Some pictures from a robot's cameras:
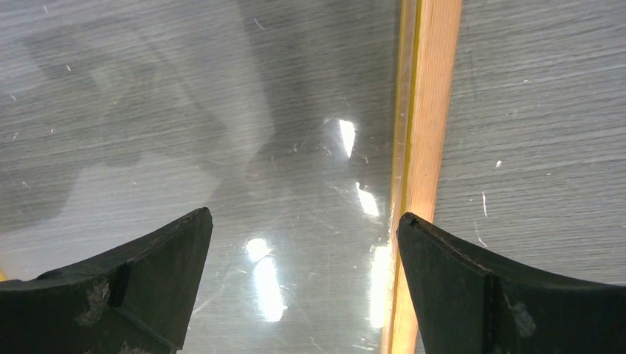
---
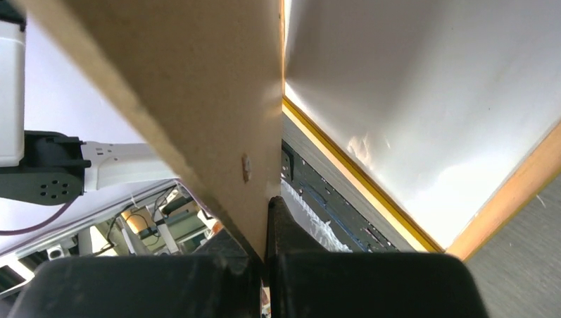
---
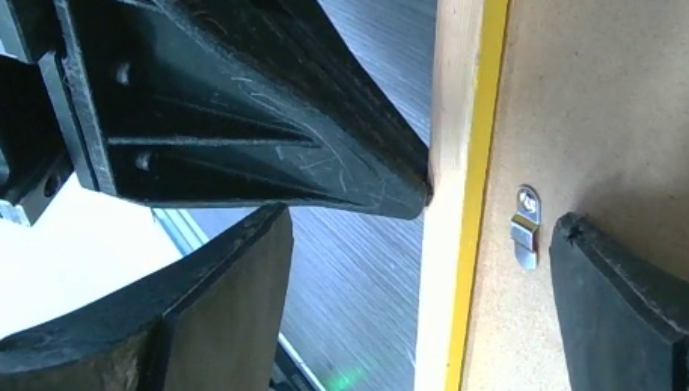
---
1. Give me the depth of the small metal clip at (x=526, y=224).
~6.2 inches.
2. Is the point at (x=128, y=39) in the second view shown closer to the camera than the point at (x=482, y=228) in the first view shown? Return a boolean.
True
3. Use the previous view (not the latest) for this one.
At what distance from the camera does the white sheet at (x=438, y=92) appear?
~9.4 inches.
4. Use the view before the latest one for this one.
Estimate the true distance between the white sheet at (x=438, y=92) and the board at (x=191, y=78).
~9.1 inches.
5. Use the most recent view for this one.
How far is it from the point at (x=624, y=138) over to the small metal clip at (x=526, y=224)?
~1.6 inches.
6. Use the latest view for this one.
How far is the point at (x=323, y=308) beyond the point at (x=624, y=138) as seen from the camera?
~8.7 inches.
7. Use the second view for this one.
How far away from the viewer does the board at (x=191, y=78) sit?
~2.3 inches.
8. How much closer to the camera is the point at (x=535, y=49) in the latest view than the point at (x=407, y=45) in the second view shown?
4.5 inches.
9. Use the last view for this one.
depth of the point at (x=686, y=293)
~3.5 inches.
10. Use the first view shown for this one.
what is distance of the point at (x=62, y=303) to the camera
~2.4 inches.
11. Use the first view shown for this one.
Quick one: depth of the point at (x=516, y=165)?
~6.4 inches.
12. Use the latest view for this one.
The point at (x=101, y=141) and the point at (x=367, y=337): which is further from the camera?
The point at (x=367, y=337).
